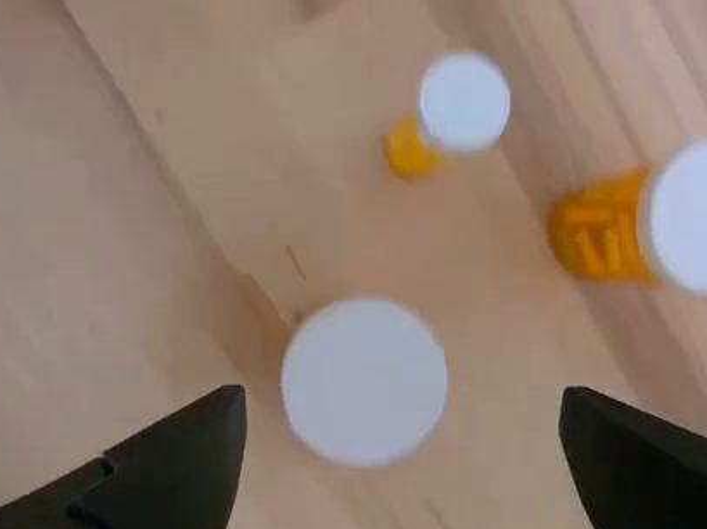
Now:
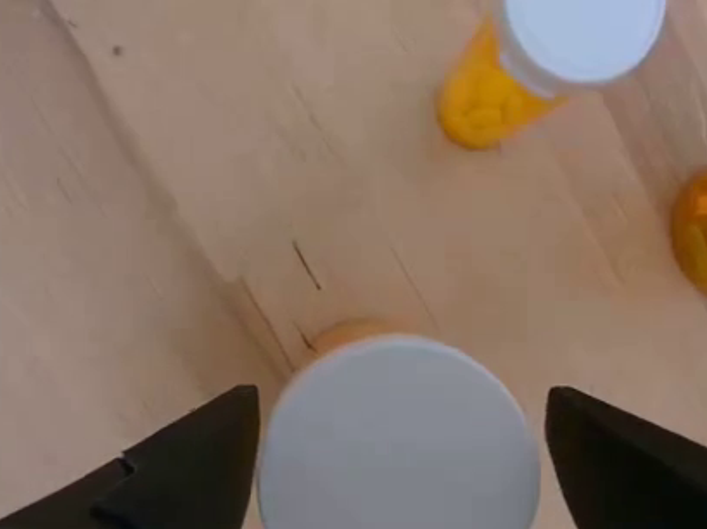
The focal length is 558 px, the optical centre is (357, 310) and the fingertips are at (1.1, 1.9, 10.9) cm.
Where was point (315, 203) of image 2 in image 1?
[302, 217]
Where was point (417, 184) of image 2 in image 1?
[373, 204]
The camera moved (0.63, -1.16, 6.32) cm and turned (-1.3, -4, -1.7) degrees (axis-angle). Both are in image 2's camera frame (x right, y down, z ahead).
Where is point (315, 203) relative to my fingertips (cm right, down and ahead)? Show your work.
Match in image 1: (302, 217)
Lens distortion: small
Without the rotation = (302, 217) rotated by (1.3, 4, 1.7) degrees = (344, 203)
Shift in x = 344 - 315 = 29 px
Pixels from centre = 344 - 357 = -13 px
Depth = (focal length * move right - pixels from centre * move ahead) / shift = (558 * 0.63 - (-13) * 6.32) / 29 = (351.54 - (-82.16)) / 29 = 433.7 / 29 = 15.0 cm
Right of the camera = (x - centre x) * depth / focal length = (315 - 357) * 15.0 / 558 = -1.1 cm
Down from the camera = (y - centre y) * depth / focal length = (203 - 310) * 15.0 / 558 = -2.9 cm
Offset = (right, down, depth) - fingertips = (-1.1, -2.9, 15.0) - (1.1, 1.9, 10.9) = (-2.2, -4.8, 4.1) cm
Would closing now pinch that exact spot? no
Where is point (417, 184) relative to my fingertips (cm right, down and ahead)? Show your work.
Match in image 1: (373, 204)
Lens distortion: small
Without the rotation = (373, 204) rotated by (1.3, 4, 1.7) degrees = (416, 191)
Shift in y = 191 - 184 = 7 px, too small to triangulate
Depth by eye ~ 15.3 cm
Right of the camera = (x - centre x) * depth / focal length = (417 - 357) * 15.3 / 558 = 1.6 cm
Down from the camera = (y - centre y) * depth / focal length = (184 - 310) * 15.3 / 558 = -3.5 cm
Offset = (right, down, depth) - fingertips = (1.6, -3.5, 15.3) - (1.1, 1.9, 10.9) = (0.5, -5.4, 4.4) cm
Would closing now pinch that exact spot? no
